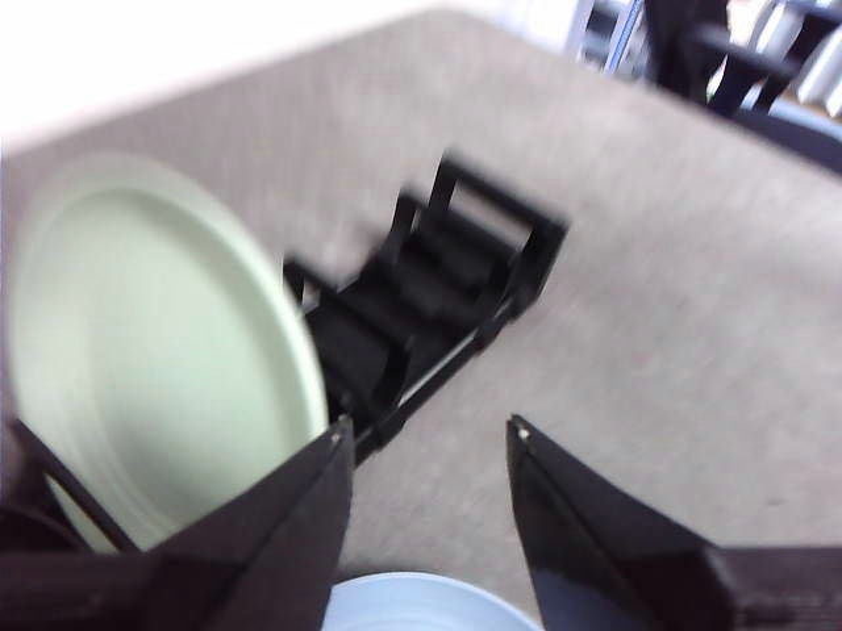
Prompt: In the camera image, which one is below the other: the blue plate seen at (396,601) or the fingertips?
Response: the blue plate seen at (396,601)

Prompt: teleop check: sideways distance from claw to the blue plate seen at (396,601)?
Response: 18 mm to the left

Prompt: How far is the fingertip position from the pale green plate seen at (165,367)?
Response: 201 mm

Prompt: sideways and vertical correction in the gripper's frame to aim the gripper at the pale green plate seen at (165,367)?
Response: 128 mm to the left and 52 mm down

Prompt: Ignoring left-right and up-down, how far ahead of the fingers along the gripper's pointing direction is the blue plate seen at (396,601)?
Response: 128 mm

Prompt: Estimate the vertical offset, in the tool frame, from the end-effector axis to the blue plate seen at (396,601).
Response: 179 mm down

